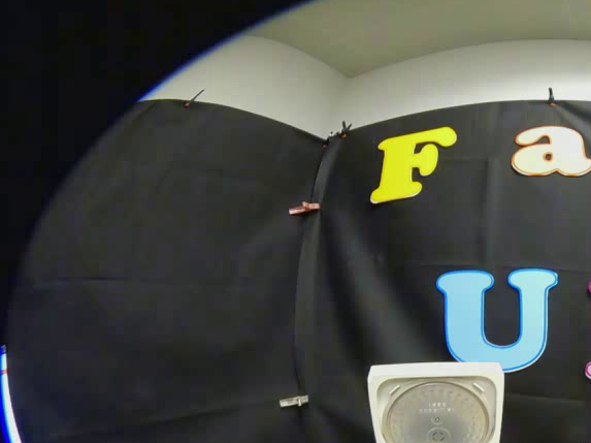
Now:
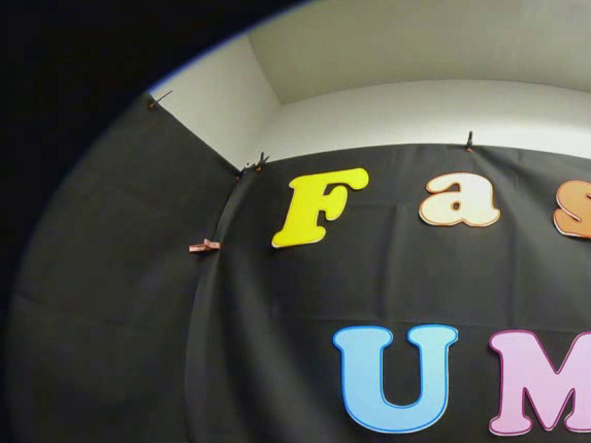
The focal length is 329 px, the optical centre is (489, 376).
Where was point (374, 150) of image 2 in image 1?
[456, 110]
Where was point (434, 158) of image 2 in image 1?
[519, 114]
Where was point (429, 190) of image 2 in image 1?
[519, 143]
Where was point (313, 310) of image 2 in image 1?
[416, 256]
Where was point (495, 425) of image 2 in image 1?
out of view
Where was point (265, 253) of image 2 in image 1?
[365, 209]
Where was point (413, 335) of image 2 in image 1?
[513, 278]
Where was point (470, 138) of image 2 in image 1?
[551, 94]
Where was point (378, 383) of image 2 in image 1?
[479, 324]
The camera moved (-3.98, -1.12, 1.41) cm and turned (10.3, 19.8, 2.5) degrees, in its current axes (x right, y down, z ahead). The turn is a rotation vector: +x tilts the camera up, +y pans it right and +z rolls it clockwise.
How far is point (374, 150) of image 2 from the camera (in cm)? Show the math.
Same point in image 1: (456, 110)
Lens distortion: too large to triangulate
Depth by eye ≈ 83.3 cm
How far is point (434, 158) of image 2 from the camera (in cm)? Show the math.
Same point in image 1: (519, 114)
Lens distortion: too large to triangulate
Depth by eye ≈ 85.9 cm
